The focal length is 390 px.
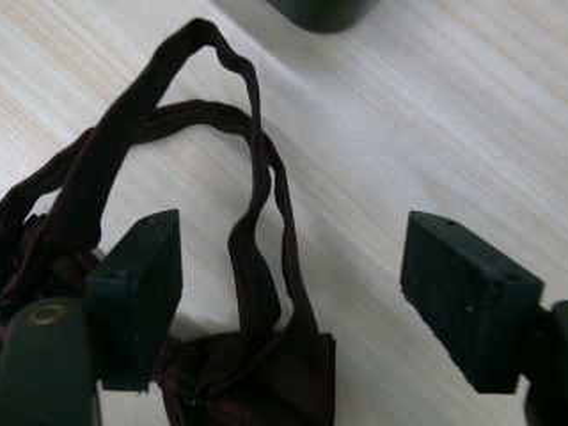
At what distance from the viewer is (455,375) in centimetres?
13.7

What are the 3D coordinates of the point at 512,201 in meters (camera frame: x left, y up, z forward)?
(-0.079, 0.004, 0.138)

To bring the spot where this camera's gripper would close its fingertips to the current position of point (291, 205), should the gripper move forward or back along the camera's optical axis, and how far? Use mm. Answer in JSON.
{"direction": "forward", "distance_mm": 23}

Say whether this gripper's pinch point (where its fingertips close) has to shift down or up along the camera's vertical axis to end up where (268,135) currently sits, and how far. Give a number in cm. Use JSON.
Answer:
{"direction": "up", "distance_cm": 3.4}

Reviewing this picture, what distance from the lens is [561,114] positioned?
139mm

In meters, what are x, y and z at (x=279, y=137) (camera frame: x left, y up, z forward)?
(0.002, 0.027, 0.136)

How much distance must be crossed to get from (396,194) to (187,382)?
9.4cm

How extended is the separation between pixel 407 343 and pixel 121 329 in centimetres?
10.4

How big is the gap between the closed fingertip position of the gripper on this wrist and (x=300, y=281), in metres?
0.03

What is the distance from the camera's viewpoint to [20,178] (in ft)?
0.44

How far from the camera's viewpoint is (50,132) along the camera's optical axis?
0.440 feet

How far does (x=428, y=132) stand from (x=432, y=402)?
3.69 inches

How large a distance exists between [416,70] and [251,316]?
0.336 feet

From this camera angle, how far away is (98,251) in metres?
0.13

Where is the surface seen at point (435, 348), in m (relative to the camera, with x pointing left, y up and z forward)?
(-0.052, -0.047, 0.137)

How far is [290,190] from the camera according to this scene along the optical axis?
0.14m

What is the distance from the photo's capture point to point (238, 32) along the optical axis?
137mm

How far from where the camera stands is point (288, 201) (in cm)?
13.5

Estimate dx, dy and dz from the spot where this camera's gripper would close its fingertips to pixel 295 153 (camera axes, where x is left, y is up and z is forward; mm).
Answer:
(-3, 27, 24)

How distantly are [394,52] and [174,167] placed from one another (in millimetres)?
88

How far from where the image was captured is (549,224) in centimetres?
13.9
